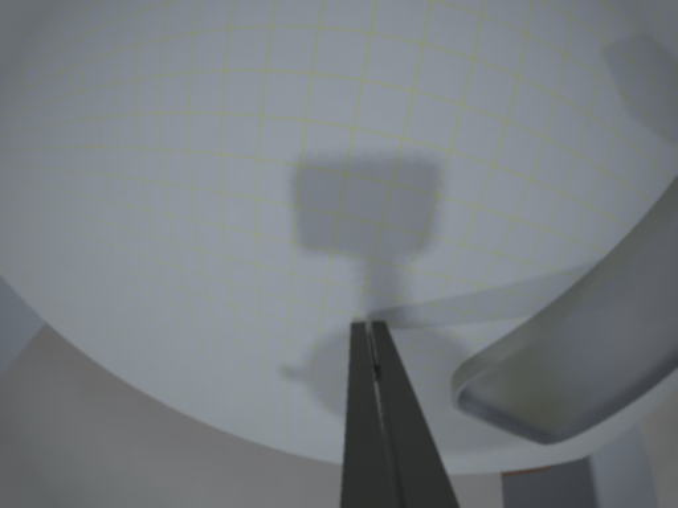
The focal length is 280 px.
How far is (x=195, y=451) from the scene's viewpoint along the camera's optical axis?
399 millimetres

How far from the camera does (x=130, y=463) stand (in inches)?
12.79

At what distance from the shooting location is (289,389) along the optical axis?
15.9cm

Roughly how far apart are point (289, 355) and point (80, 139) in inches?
6.29

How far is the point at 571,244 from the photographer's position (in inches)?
3.04

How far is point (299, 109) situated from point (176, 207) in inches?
2.55

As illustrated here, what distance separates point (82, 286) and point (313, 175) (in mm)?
222

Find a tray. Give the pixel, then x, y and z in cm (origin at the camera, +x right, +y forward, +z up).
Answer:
(587, 345), at (13.0, 9.8, -4.8)

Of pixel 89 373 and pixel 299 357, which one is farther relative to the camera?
pixel 89 373

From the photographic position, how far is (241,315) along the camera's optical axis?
126 millimetres

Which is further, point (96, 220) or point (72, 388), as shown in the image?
point (72, 388)

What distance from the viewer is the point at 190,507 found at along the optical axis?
0.300m

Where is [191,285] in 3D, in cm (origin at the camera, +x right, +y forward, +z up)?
(-7.2, 12.2, -1.5)

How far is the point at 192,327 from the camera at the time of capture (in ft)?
0.468

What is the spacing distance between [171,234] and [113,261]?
0.066m

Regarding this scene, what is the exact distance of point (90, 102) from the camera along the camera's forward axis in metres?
0.076

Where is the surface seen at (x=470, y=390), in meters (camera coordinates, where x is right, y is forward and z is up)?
(0.072, 0.128, -0.075)

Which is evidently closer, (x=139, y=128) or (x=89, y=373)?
(x=139, y=128)
